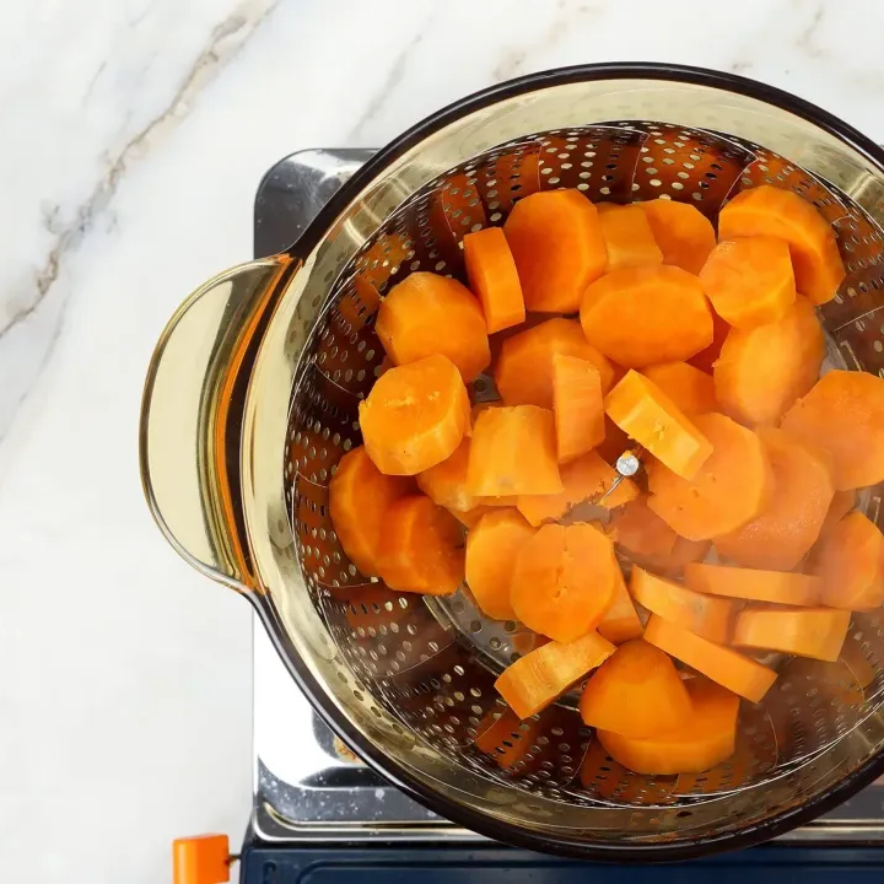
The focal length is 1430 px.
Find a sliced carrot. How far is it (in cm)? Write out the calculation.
Position in the image: (785, 510)
Opposite edges: (759, 566), (808, 449)
Apparent size = sqrt((808 - 759)^2 + (566 - 449)^2) = 127 px
Actual size: about 4.3 cm
Distance from the camera = focal length * actual size / apparent size = 1430 * 4.3 / 127 = 48.4 cm
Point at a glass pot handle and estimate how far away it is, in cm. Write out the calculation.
Position in the image: (205, 416)
Opposite edges: (189, 562), (221, 273)
Apparent size = sqrt((221 - 189)^2 + (562 - 273)^2) = 291 px
Actual size: about 8.9 cm
Distance from the camera = focal length * actual size / apparent size = 1430 * 8.9 / 291 = 43.7 cm
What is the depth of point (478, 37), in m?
0.598
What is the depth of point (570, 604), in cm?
47.8
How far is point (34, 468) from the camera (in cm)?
59.9
